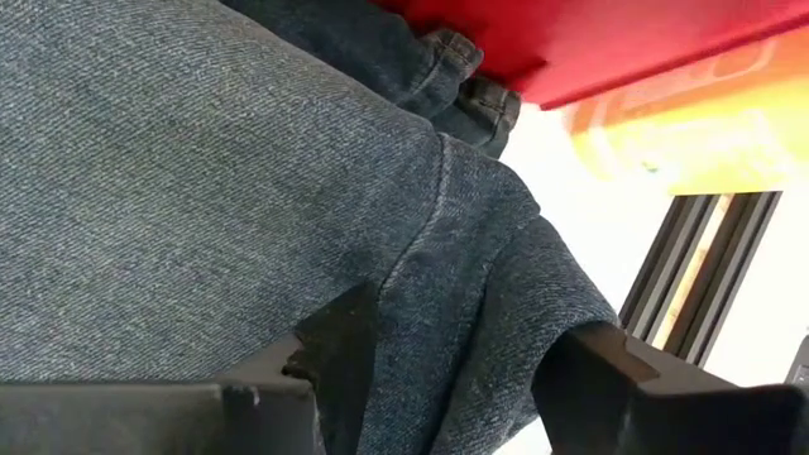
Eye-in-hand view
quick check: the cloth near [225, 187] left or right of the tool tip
Left
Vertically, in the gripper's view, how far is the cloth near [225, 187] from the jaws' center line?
Up 2.7 centimeters
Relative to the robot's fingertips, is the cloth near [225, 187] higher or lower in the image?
Higher
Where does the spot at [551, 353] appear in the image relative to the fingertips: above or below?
Below
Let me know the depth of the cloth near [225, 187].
11.3 centimeters
